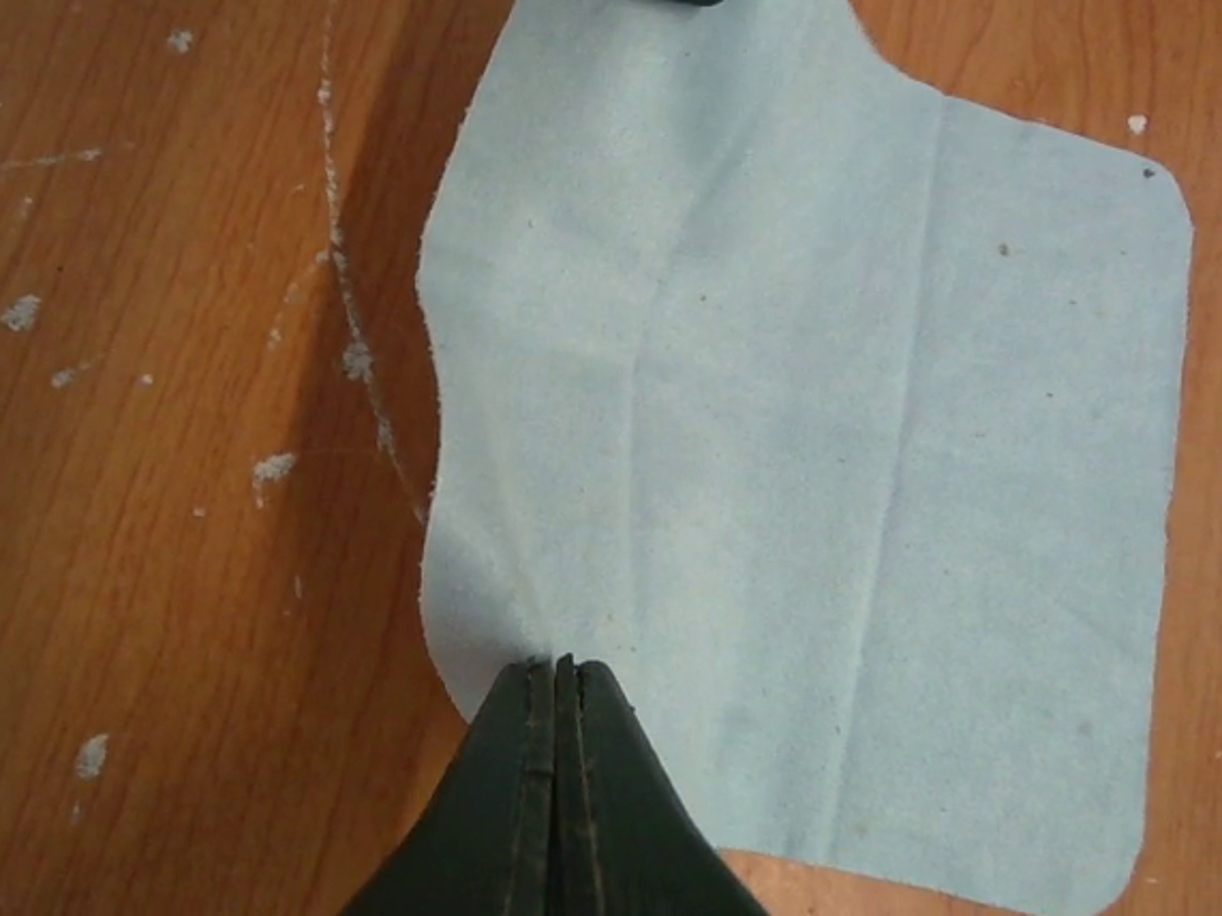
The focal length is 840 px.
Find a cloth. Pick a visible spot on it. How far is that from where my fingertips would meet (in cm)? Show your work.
Where the fingertips would meet: at (552, 715), depth ≈ 9.5 cm
Cloth: at (807, 337), depth ≈ 14.2 cm
Ahead = object depth − fingertip depth = 14.2 − 9.5 = 4.7 cm
Right of the fingertips ≈ 4.4 cm
Down from the fingertips ≈ -4.7 cm
Total distance = √(ahead² + right² + down²) = √(4.7² + 4.4² + (-4.7)²) = 8.0 cm
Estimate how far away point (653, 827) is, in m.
0.060
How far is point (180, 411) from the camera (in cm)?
13.0
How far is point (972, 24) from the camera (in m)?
0.158
